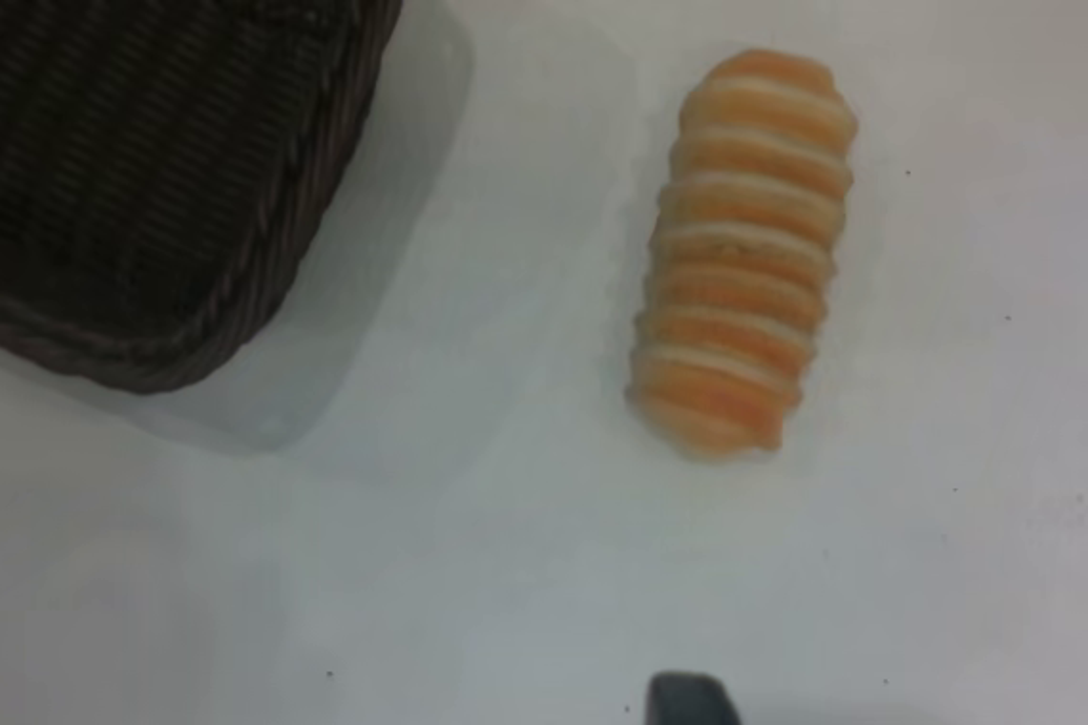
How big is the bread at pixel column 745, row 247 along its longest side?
0.148 m.
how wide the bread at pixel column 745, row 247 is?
0.063 m.
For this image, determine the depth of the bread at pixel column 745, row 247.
0.394 m.
